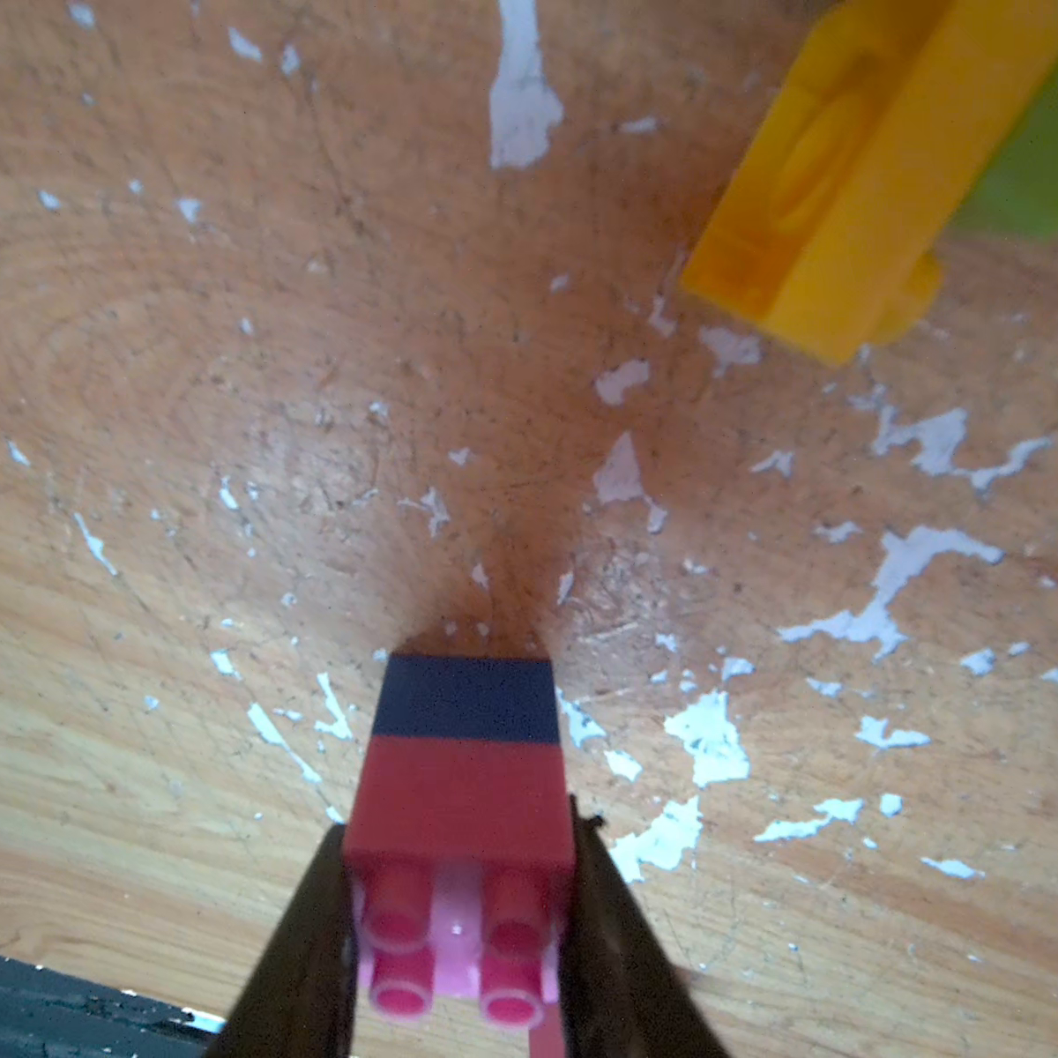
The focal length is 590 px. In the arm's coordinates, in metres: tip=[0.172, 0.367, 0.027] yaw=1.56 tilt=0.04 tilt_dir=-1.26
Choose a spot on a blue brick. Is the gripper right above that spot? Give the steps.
Blue brick: pixel (464, 698)
Going straight down, the gripper lands at: (466, 855)
Error right in the picture ≈ -0.001 m
Error up in the picture ≈ 0.022 m
Picture right, in the arm's axes = (cos(yaw), sin(yaw)) = (cos(1.56), sin(1.56)) = (0.011, 1.000)
Picture up, in the arm's axes = (-sin(yaw), cos(yaw)) = (-1.000, 0.011)
Move = error right * picture right + error up * picture up = -0.001 * (0.011, 1.000) + 0.022 * (-1.000, 0.011) = (-0.022, -0.001) m
Target = tip + move = (0.172, 0.367) + (-0.022, -0.001) = (0.150, 0.366) m
Distance to move = sqrt((-0.022)^2 + (-0.001)^2) = 0.022 m
Lined up (within 0.02 m)? 0.022 >= 0.02, so no
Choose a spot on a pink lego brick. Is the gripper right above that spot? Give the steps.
Pink lego brick: pixel (462, 824)
Going straight down, the gripper lands at: (466, 855)
Error right in the picture ≈ 0.000 m
Error up in the picture ≈ 0.020 m
Picture right, in the arm's axes = (cos(yaw), sin(yaw)) = (cos(1.56), sin(1.56)) = (0.011, 1.000)
Picture up, in the arm's axes = (-sin(yaw), cos(yaw)) = (-1.000, 0.011)
Move = error right * picture right + error up * picture up = 0.000 * (0.011, 1.000) + 0.020 * (-1.000, 0.011) = (-0.020, 0.000) m
Target = tip + move = (0.172, 0.367) + (-0.020, 0.000) = (0.152, 0.367) m
Distance to move = sqrt((-0.020)^2 + 0.000^2) = 0.02000 m
Lined up (within 0.02 m)? 0.02000 >= 0.02, so no
